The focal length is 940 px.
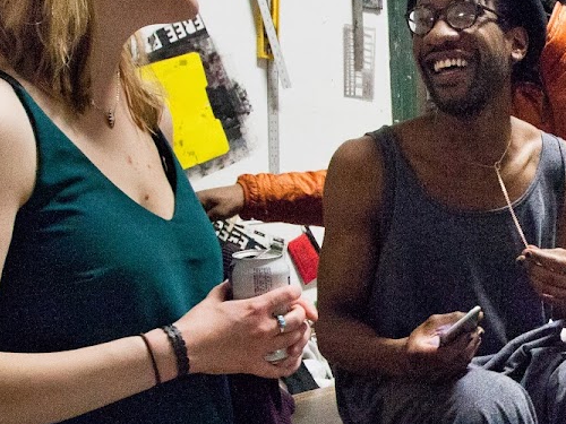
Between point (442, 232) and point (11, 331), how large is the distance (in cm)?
69

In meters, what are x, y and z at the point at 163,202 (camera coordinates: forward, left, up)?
(1.03, 0.13, 0.01)

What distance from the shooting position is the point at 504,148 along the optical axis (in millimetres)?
1470

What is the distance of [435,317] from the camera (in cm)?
129

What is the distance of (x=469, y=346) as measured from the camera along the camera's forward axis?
4.14ft

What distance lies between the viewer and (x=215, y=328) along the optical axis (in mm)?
945

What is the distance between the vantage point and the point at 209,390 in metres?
1.03

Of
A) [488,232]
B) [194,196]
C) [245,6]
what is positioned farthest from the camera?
[245,6]

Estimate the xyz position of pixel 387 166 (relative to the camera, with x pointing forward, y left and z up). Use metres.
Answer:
(1.42, -0.16, 0.07)

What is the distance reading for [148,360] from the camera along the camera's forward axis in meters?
0.91

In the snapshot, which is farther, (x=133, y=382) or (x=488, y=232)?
(x=488, y=232)

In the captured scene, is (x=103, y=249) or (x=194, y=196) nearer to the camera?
(x=103, y=249)

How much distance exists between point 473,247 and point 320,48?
50.8 inches

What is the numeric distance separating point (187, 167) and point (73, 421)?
1.36 meters

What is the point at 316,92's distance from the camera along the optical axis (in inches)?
101

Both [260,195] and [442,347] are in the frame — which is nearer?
[442,347]

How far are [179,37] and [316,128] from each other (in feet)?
1.61

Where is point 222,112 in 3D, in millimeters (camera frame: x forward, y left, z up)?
(2343, 145, 245)

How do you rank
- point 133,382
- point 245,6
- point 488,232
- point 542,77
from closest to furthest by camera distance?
point 133,382, point 488,232, point 542,77, point 245,6

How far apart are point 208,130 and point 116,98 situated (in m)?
1.24

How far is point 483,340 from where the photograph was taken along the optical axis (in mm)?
1408

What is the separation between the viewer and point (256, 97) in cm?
241

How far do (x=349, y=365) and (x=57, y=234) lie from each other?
64 centimetres
